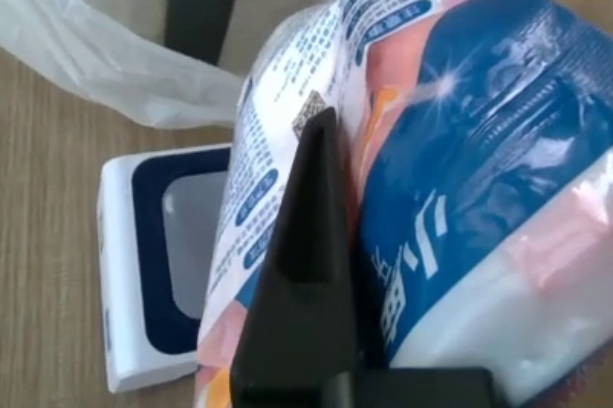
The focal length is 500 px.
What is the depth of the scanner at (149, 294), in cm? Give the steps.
Physical size ≈ 9.9 cm
Edge pixels: (139, 388), (165, 152)
Apparent size = √((165 − 139)² + (388 − 152)²) = 237 px
Depth = focal length × physical size / apparent size = 500 × 9.9 / 237 = 20.9 cm
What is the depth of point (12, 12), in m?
0.23
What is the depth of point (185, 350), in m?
0.19
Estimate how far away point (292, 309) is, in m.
0.07
